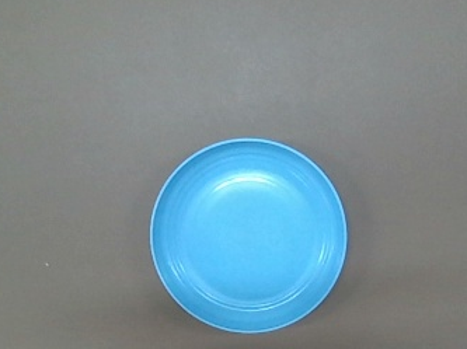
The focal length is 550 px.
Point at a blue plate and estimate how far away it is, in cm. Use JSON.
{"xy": [247, 226], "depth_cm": 55.8}
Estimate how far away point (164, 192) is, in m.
0.540
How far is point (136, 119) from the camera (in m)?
0.551
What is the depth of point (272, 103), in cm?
54.8
